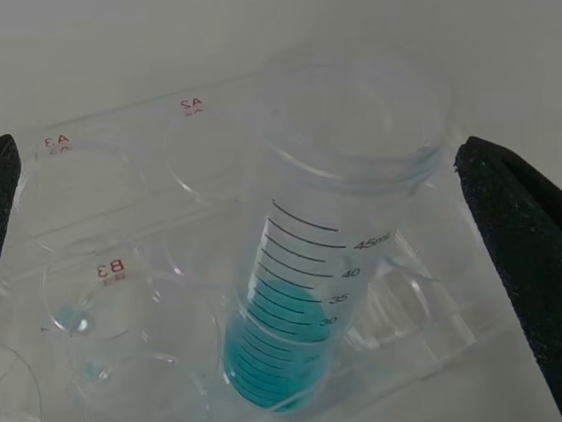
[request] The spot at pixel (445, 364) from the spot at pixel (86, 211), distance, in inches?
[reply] Approx. 5.7 inches.
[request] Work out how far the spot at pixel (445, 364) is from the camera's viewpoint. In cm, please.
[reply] Approx. 21.4 centimetres.
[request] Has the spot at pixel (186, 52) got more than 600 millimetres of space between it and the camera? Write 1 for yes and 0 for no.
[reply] 0
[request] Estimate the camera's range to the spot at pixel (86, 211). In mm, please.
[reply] Approx. 201 millimetres.
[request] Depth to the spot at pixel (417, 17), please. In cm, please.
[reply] Approx. 31.5 centimetres.
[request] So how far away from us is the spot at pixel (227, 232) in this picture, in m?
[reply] Approx. 0.214 metres.
